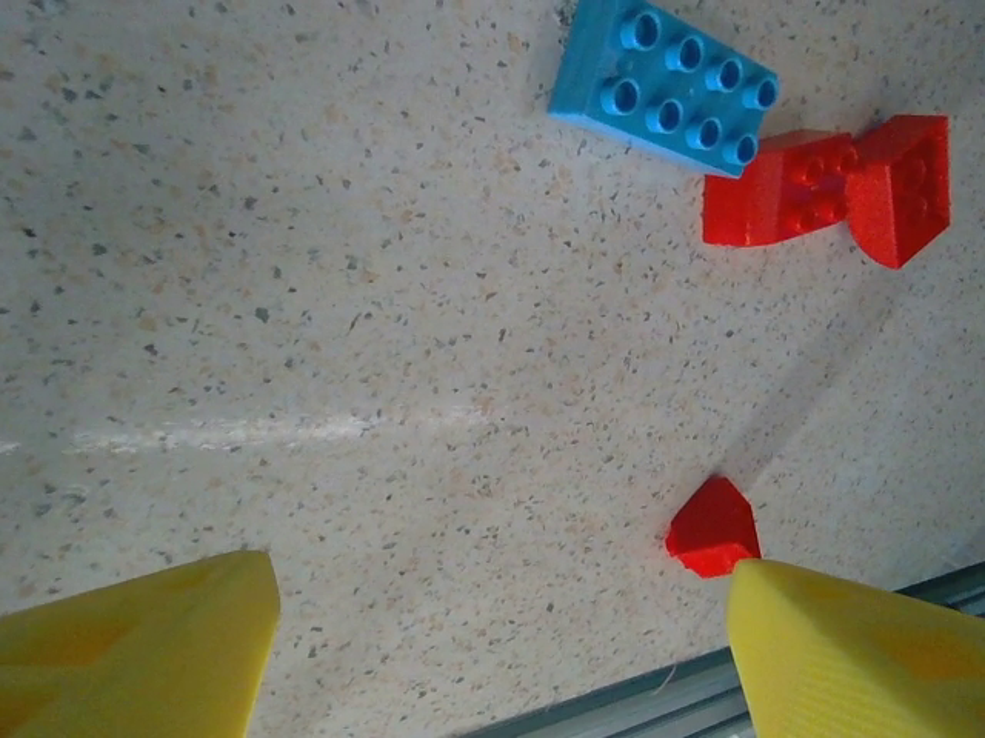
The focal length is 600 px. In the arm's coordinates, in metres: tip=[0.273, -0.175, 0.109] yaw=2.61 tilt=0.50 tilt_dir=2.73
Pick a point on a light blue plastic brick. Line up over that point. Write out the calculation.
Light blue plastic brick: pixel (665, 85)
Spot straight below the gripper: (341, 366)
Offset right in the picture ≈ 0.090 m
Offset up in the picture ≈ 0.074 m
Picture right, in the arm's axes = (cos(yaw), sin(yaw)) = (cos(2.61), sin(2.61)) = (-0.862, 0.507)
Picture up, in the arm's axes = (-sin(yaw), cos(yaw)) = (-0.507, -0.862)
Move = offset right × picture right + offset up × picture up = 0.090 × (-0.862, 0.507) + 0.074 × (-0.507, -0.862) = (-0.115, -0.018) m
Goal = tip + move = (0.273, -0.175) + (-0.115, -0.018) = (0.158, -0.193) m
Length of the move = √((-0.115)² + (-0.018)²) = 0.116 m
Lined up before the move (within 0.02 m)? 0.116 ≥ 0.02, so no
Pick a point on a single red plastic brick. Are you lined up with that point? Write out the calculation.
Single red plastic brick: pixel (713, 528)
Spot straight below the gripper: (341, 366)
Offset right in the picture ≈ 0.147 m
Offset up in the picture ≈ -0.099 m
Picture right, in the arm's axes = (cos(yaw), sin(yaw)) = (cos(2.61), sin(2.61)) = (-0.862, 0.507)
Picture up, in the arm's axes = (-sin(yaw), cos(yaw)) = (-0.507, -0.862)
Move = offset right × picture right + offset up × picture up = 0.147 × (-0.862, 0.507) + (-0.099) × (-0.507, -0.862) = (-0.077, 0.160) m
Goal = tip + move = (0.273, -0.175) + (-0.077, 0.160) = (0.196, -0.015) m
Length of the move = √((-0.077)² + 0.160²) = 0.178 m
Lined up (within 0.02 m)? 0.178 ≥ 0.02, so no
